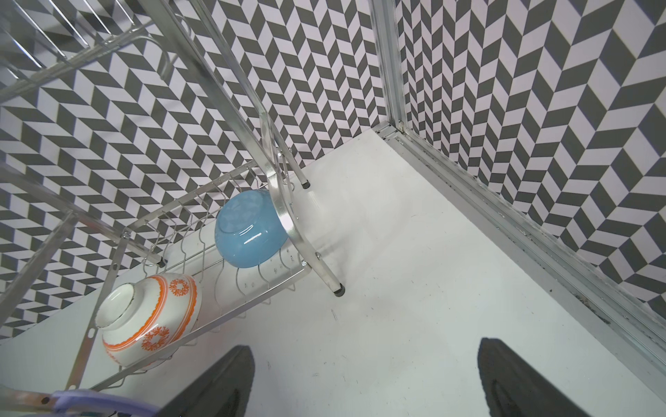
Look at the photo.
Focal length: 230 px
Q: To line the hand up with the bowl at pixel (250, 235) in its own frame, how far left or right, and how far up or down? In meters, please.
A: 0.130 m to the left; 0.061 m down.
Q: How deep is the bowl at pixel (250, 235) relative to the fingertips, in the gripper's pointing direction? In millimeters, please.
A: 190 mm.
